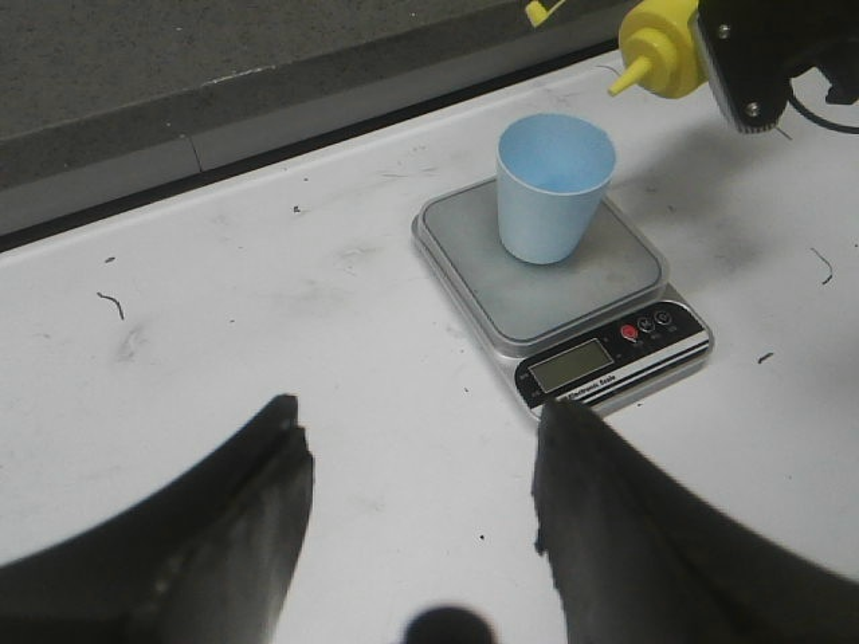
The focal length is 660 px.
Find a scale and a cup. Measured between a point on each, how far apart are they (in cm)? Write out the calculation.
Scale: pixel (592, 328), depth ≈ 44.9 cm
Cup: pixel (556, 157), depth ≈ 44.2 cm
Difference across the image ≈ 11.8 cm
Depth difference = 44.9 − 44.2 = 0.7 cm
Straight-line distance = √(difference across the image² + depth difference²) = √(11.8² + 0.7²) = 11.8 cm
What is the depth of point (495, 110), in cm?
62.6
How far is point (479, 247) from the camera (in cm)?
47.2
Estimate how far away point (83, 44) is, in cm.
51.5
